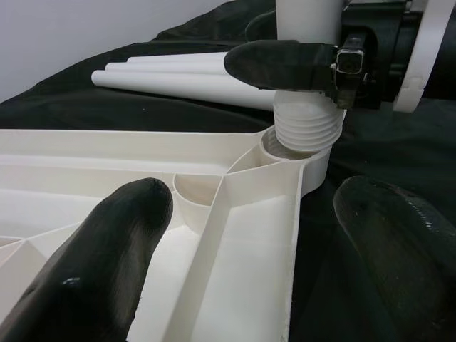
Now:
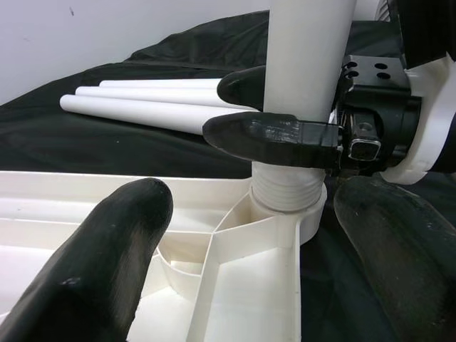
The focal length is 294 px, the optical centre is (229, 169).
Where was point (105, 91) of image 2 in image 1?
[133, 66]
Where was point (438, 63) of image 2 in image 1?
out of view
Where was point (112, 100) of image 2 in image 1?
[138, 73]
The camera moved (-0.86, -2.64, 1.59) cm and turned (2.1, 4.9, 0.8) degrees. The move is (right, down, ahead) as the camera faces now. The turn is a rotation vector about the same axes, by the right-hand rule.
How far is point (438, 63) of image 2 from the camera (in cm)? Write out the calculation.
Same point in image 1: out of view, so can't triangulate
Estimated depth ≈ 11.5 cm
